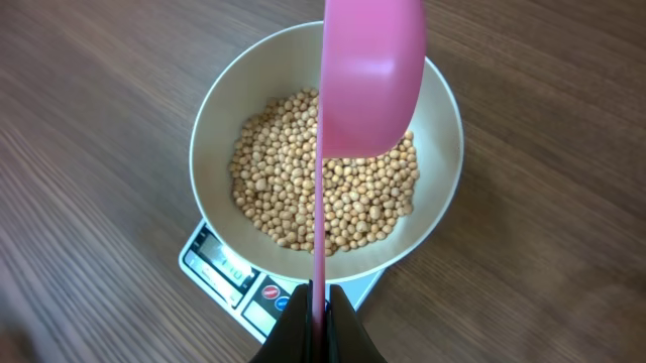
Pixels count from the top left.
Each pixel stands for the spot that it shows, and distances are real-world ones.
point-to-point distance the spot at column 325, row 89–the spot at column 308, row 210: 137 mm
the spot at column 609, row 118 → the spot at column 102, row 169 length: 480 mm
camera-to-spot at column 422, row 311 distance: 258 mm
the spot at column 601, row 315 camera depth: 236 mm
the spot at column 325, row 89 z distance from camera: 110 mm
